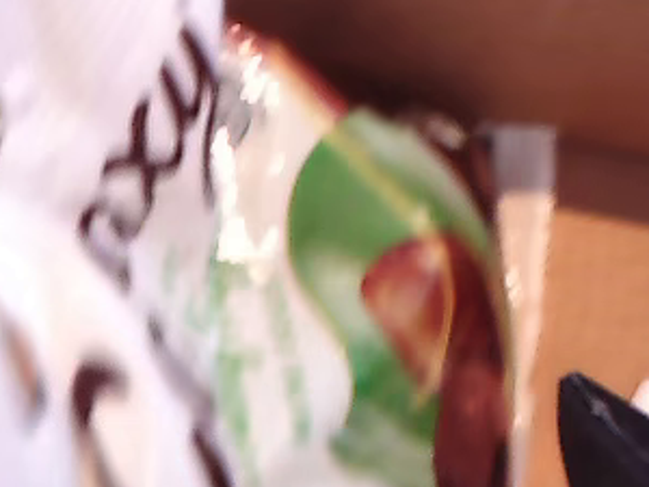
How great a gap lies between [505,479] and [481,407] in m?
0.01

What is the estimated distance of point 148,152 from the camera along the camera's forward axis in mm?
129

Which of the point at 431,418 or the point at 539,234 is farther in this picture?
the point at 539,234

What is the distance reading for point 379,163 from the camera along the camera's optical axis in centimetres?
15.6

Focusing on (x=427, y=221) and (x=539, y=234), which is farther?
(x=539, y=234)

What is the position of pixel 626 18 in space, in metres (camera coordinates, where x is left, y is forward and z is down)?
(-0.049, 0.159, -0.037)

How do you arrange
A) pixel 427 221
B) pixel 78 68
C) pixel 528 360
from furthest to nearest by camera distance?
pixel 528 360
pixel 427 221
pixel 78 68

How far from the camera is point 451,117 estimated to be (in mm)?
211

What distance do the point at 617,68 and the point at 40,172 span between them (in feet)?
0.35

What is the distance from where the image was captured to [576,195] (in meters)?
0.21

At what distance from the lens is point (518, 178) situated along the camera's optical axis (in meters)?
0.20

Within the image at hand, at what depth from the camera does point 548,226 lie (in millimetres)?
206

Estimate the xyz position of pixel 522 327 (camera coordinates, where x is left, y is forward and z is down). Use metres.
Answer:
(-0.040, 0.199, 0.017)

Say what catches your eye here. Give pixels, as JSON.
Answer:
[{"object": "Galaxy bag", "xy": [215, 382]}]

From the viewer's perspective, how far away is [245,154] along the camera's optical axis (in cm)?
14.9

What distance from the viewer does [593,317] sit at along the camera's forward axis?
202 mm

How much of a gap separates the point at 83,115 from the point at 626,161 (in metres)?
0.13

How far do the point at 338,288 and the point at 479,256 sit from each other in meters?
0.03
